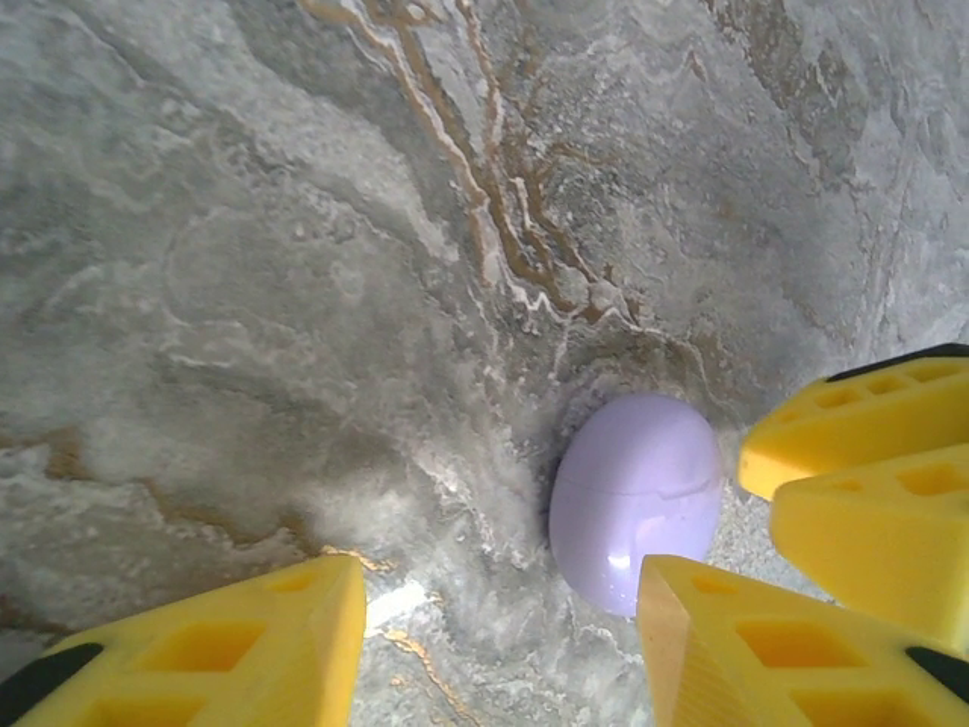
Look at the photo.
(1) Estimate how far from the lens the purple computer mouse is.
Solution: About 11.9 cm
